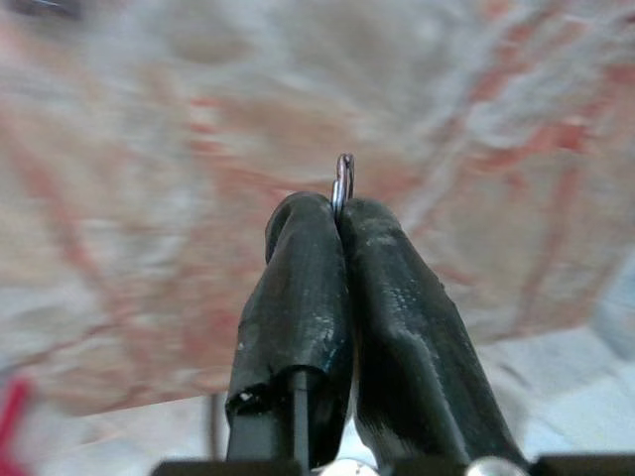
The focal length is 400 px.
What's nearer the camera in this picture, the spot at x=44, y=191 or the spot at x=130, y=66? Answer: spot at x=130, y=66
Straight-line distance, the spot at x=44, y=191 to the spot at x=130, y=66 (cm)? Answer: 14.1
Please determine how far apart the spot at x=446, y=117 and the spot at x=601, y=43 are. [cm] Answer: 15.1
